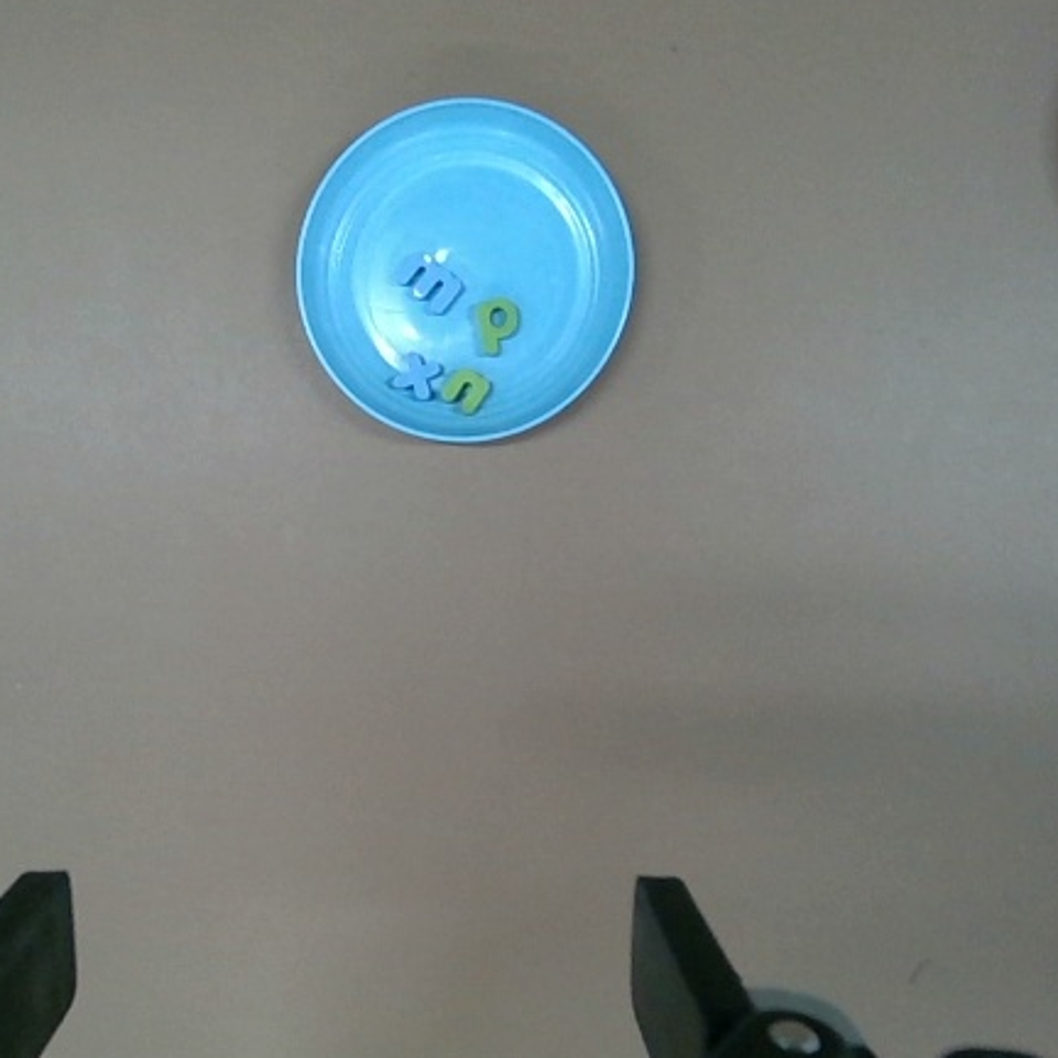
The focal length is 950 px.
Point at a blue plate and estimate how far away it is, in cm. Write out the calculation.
Pixel: (466, 241)
Edge pixels: (344, 391), (587, 148)
Apparent span = √((587 - 344)² + (391 - 148)²) = 344 px
Real span ≈ 19.9 cm
Distance = focal length × real span / apparent span = 950 × 19.9 / 344 = 55.0 cm
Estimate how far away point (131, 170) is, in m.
0.58
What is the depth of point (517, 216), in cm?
56.9
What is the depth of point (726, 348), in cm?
57.8
